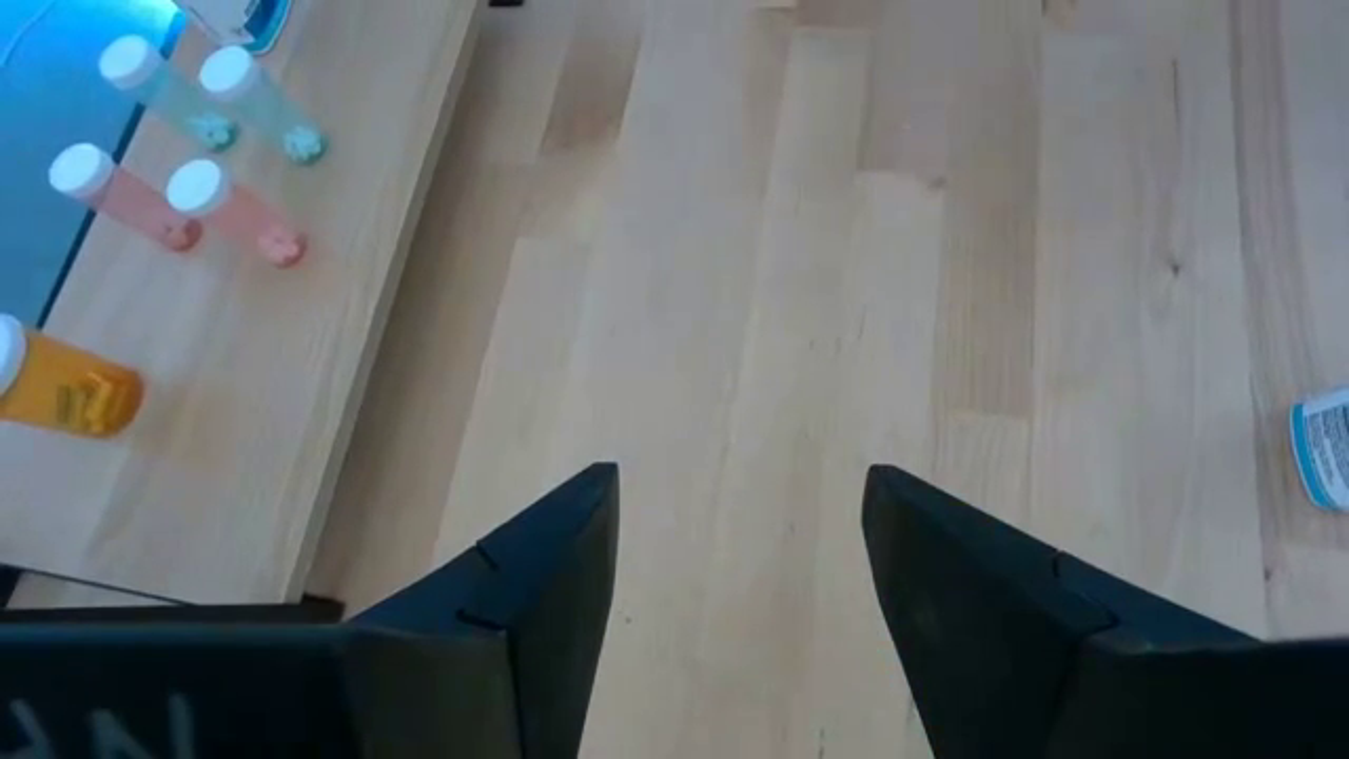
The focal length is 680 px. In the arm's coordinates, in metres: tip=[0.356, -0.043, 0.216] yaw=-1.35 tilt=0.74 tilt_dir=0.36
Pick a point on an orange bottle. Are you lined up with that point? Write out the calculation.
Orange bottle: pixel (72, 393)
Where the gripper would land if it went straight down: (765, 607)
Gap right in the image ≈ -0.322 m
Gap up in the image ≈ 0.094 m
Image right, in the arm's axes = (cos(yaw), sin(yaw)) = (cos(-1.35), sin(-1.35)) = (0.219, -0.976)
Image up, in the arm's axes = (-sin(yaw), cos(yaw)) = (0.976, 0.219)
Move = gap right · image right + gap up · image up = -0.322 · (0.219, -0.976) + 0.094 · (0.976, 0.219) = (0.021, 0.335) m
Goal = tip + move = (0.356, -0.043) + (0.021, 0.335) = (0.377, 0.292) m
Distance to move = √(0.021² + 0.335²) = 0.336 m
Lined up (within 0.02 m)? 0.336 ≥ 0.02, so no
